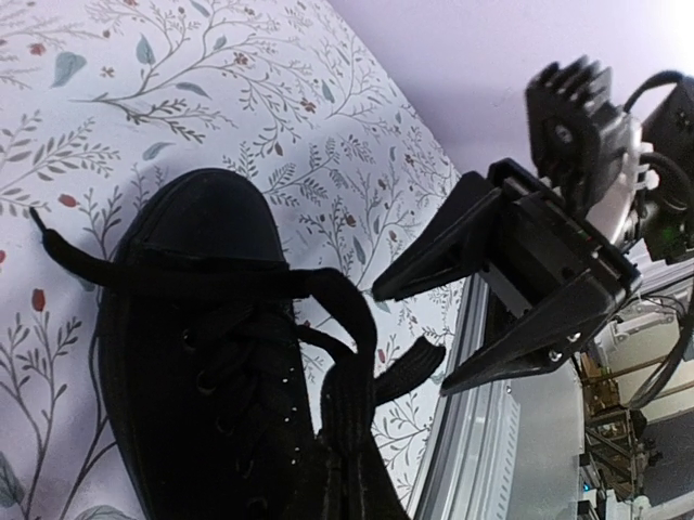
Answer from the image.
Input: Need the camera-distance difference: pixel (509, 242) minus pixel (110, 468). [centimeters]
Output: 7.6
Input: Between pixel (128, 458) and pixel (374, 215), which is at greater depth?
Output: pixel (374, 215)
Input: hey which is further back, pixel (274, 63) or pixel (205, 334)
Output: pixel (274, 63)
